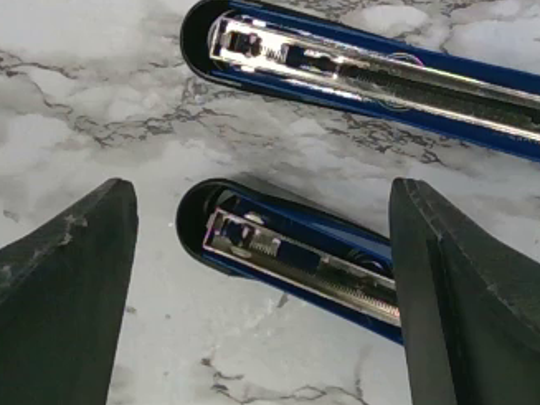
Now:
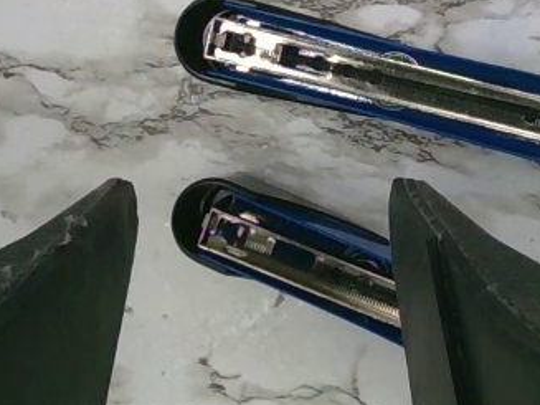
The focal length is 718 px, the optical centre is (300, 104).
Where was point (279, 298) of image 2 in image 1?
[283, 298]
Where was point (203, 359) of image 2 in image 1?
[206, 360]
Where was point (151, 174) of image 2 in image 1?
[154, 174]
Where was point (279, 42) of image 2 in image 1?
[285, 42]
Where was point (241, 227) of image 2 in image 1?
[246, 227]
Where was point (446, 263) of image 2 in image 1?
on the gripper
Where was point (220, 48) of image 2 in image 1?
[225, 48]
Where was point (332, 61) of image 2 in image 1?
[338, 62]
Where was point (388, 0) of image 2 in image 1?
[394, 1]
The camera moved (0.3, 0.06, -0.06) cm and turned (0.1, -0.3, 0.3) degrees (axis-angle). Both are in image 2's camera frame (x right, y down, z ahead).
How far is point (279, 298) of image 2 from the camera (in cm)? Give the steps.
In image 1: (283, 298)
Lens distortion: small
With the camera's turn undone = (283, 298) rotated by (-0.1, 0.3, -0.3) degrees = (288, 299)
Parallax in x = 288 - 279 = 9 px, too small to triangulate
Depth ≈ 24.4 cm
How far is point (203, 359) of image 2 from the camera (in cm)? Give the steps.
In image 1: (206, 360)
Lens distortion: small
With the camera's turn undone = (206, 360) rotated by (-0.1, 0.3, -0.3) degrees = (211, 362)
Parallax in x = 211 - 203 = 8 px, too small to triangulate
Depth ≈ 24.9 cm
